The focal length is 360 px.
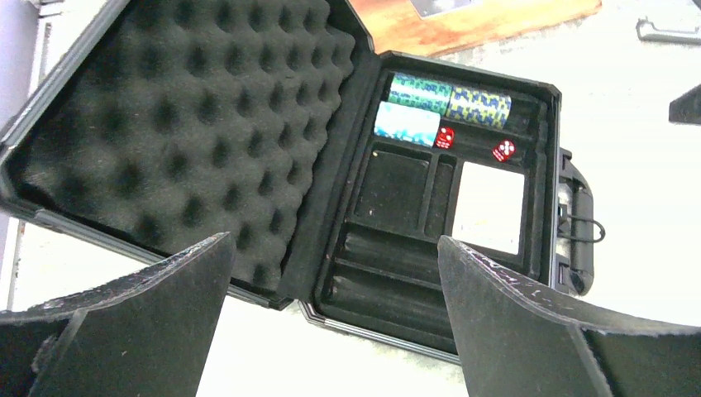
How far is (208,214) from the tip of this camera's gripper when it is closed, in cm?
15.3

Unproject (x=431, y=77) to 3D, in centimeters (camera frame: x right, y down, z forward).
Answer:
(9.9, -14.9, 42.9)

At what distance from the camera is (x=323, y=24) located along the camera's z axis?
378 mm

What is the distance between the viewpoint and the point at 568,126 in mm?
444

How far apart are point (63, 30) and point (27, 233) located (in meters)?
0.318

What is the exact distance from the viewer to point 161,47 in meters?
0.238

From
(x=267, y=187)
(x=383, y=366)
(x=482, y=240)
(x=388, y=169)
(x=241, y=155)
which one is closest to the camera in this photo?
(x=241, y=155)

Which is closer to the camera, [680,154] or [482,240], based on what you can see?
[482,240]

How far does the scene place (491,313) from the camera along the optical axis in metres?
0.095

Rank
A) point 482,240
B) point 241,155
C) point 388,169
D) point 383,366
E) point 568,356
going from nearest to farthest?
point 568,356, point 241,155, point 383,366, point 482,240, point 388,169

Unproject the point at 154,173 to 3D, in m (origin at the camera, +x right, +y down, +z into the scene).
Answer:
(-0.129, -0.018, 0.236)

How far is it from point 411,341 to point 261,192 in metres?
0.183

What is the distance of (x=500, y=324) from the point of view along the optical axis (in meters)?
0.089

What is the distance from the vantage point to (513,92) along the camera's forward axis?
16.51 inches

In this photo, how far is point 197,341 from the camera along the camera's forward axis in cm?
11.4

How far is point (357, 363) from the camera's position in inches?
13.17

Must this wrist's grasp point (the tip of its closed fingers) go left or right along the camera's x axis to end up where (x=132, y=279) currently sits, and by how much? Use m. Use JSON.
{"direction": "left", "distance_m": 0.051}

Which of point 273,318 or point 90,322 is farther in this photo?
point 273,318

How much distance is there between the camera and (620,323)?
2.38 inches

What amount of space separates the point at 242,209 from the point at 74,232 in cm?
11.8

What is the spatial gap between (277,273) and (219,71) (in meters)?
0.171

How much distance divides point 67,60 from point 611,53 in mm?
616

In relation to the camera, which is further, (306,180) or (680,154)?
(680,154)

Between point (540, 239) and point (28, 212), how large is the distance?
1.248 feet

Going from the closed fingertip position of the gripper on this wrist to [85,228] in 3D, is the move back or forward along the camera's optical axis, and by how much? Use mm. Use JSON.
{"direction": "forward", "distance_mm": 41}

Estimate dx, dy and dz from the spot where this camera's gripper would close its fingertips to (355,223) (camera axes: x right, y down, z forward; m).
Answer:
(0.012, 0.006, 0.215)

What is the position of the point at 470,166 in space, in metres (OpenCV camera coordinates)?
(0.132, -0.037, 0.389)
